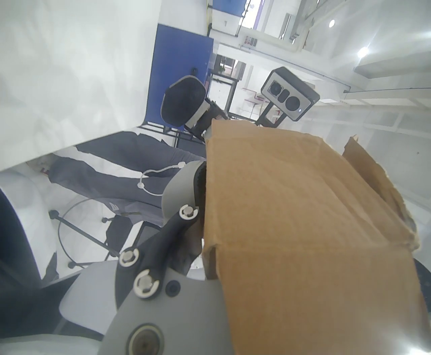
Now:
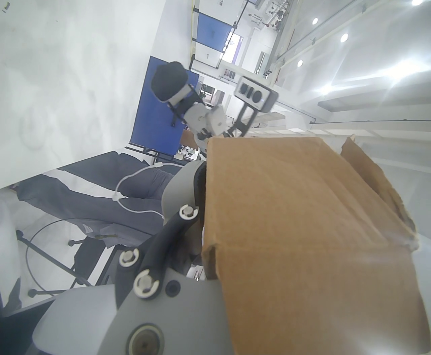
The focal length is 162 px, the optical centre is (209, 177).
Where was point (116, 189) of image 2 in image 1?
[140, 170]
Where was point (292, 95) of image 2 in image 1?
[323, 61]
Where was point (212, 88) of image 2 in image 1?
[233, 60]
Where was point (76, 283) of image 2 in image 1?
[109, 255]
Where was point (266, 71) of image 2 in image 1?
[292, 34]
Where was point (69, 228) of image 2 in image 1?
[101, 207]
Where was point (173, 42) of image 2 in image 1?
[187, 12]
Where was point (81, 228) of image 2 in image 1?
[108, 206]
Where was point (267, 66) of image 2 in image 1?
[293, 28]
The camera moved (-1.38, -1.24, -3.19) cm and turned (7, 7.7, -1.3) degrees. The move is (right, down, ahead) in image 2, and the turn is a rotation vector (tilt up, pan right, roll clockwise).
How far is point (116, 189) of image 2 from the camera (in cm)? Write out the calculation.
Same point in image 1: (140, 170)
Lens distortion: small
Without the rotation = (140, 170) rotated by (-7, -7.7, 1.3) degrees = (112, 188)
Disparity in x = 112 − 116 = -4 px, too small to triangulate
Depth by eye ≈ 87.8 cm
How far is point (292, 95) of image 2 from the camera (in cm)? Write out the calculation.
Same point in image 1: (323, 61)
Lens distortion: too large to triangulate
Depth by eye ≈ 534.2 cm
